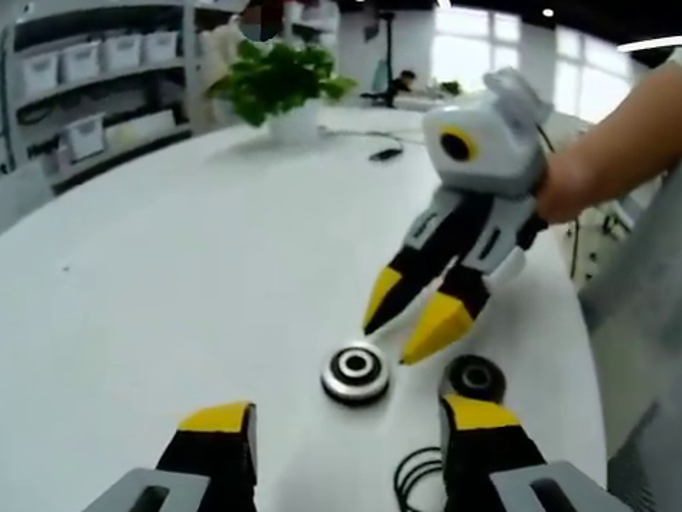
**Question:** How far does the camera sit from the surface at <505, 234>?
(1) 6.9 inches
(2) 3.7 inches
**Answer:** 1

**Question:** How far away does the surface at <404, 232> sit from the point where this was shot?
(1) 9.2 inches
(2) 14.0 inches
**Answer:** 2

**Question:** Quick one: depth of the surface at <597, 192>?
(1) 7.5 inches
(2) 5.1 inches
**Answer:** 1

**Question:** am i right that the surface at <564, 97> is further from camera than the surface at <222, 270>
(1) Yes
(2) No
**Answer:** 1

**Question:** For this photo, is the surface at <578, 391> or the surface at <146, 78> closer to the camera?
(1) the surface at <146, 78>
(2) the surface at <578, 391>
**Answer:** 2

